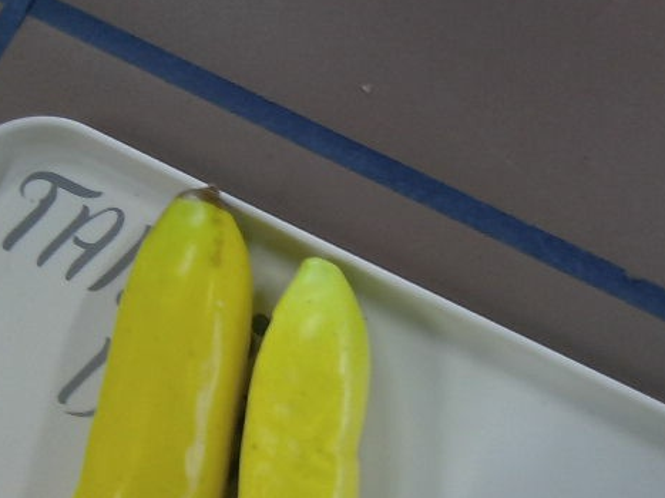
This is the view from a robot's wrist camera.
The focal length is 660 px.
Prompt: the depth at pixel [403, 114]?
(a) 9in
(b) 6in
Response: (a)

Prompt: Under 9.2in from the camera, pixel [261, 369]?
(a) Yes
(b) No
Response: (a)

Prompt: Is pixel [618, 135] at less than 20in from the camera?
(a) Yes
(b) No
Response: (a)

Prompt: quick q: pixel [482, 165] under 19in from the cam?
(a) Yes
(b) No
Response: (a)

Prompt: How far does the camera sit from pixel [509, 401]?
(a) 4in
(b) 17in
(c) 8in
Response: (c)

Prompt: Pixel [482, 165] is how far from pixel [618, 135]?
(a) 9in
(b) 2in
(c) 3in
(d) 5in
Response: (b)

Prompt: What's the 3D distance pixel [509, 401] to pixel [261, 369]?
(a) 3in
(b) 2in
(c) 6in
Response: (a)

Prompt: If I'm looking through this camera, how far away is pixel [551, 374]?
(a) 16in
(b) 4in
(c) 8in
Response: (c)

